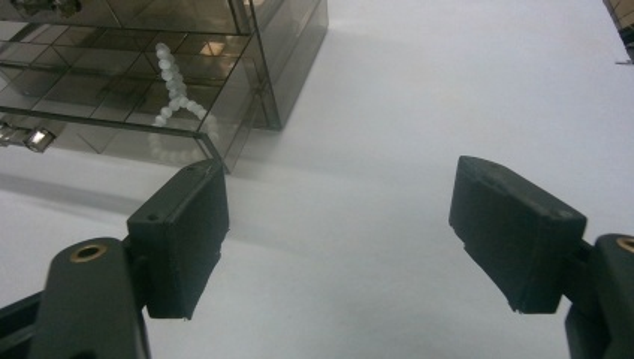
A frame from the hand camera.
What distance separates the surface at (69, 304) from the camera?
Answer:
That's 5.3 centimetres.
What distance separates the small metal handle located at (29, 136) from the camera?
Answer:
That's 16.4 centimetres.
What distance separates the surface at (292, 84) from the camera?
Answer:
That's 22.3 centimetres.
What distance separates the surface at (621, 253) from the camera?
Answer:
That's 6.2 centimetres.
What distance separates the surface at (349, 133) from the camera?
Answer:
That's 21.5 centimetres.
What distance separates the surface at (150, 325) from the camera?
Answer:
That's 15.4 centimetres.
